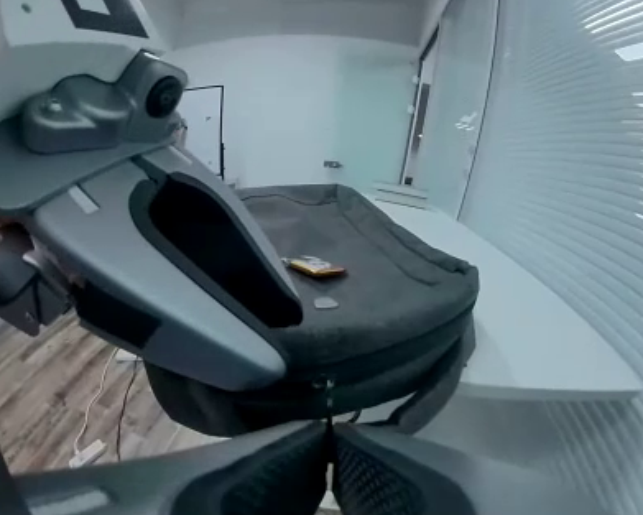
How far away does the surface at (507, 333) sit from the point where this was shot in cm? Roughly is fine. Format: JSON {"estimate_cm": 24}
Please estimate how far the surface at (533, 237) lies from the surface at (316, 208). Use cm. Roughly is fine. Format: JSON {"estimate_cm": 54}
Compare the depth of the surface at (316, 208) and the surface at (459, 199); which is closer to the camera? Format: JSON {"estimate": "surface at (316, 208)"}
